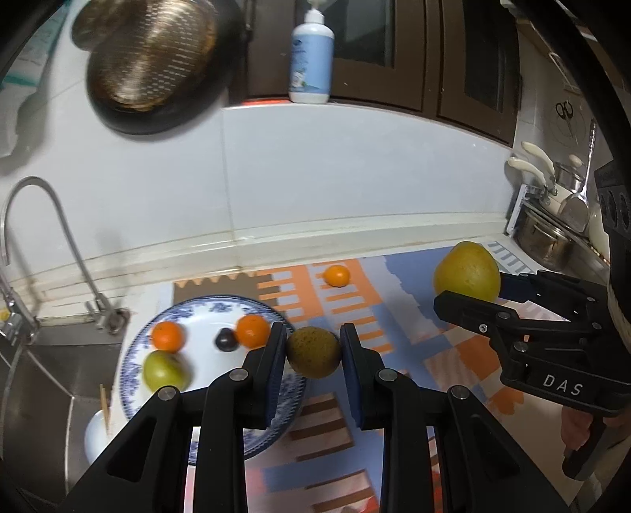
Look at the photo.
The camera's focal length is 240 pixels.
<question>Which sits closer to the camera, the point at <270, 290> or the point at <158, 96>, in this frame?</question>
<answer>The point at <158, 96>.</answer>
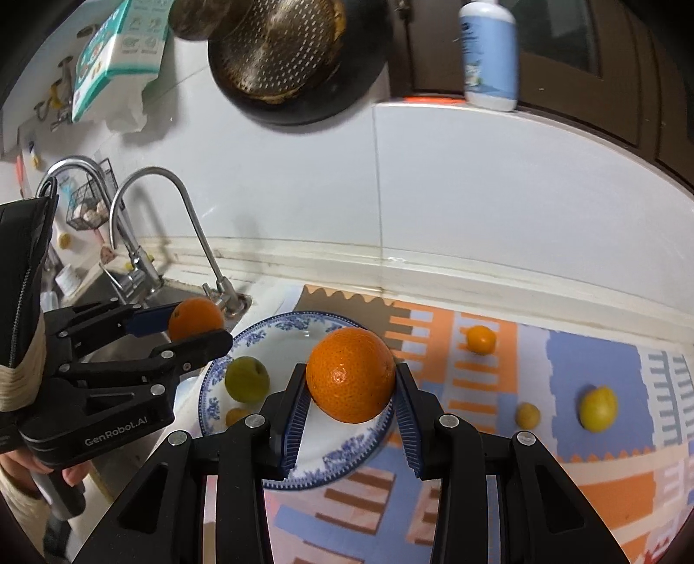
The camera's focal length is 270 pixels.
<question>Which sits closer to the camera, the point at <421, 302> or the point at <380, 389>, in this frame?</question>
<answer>The point at <380, 389>.</answer>
